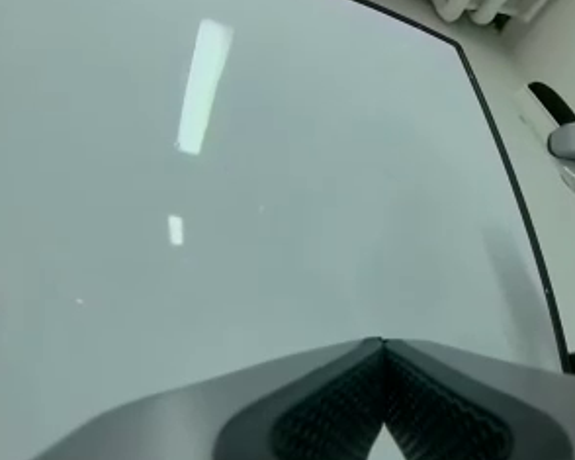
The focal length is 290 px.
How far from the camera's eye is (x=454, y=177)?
31.3 centimetres

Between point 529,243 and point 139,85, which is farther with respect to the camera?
point 529,243

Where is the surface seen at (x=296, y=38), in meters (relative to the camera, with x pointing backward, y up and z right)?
(-0.322, 0.231, -0.001)

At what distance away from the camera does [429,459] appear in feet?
0.25

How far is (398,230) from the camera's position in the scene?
0.27m

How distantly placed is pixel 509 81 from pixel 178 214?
5.005 ft

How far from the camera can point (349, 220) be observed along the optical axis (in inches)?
10.24

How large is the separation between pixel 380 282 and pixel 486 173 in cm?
23.7

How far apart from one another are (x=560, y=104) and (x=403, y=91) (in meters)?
0.21

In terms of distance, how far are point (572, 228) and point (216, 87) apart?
3.939ft

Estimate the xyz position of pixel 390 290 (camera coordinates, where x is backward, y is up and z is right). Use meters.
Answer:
(-0.246, -0.055, 0.087)

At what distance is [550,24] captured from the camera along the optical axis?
858 mm

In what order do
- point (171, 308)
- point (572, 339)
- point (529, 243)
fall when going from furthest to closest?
point (572, 339), point (529, 243), point (171, 308)

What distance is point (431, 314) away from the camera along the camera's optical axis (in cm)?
24.6

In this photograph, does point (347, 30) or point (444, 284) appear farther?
point (347, 30)

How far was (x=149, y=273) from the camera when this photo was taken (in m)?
0.21

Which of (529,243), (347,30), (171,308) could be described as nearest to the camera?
(171,308)

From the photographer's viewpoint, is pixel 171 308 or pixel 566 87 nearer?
pixel 171 308

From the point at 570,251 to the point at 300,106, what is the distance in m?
1.05

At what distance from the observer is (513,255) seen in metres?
0.29

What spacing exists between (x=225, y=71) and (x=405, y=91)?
229 mm

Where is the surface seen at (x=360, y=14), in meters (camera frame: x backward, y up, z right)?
(-0.380, 0.335, 0.095)

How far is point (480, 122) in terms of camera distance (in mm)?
367
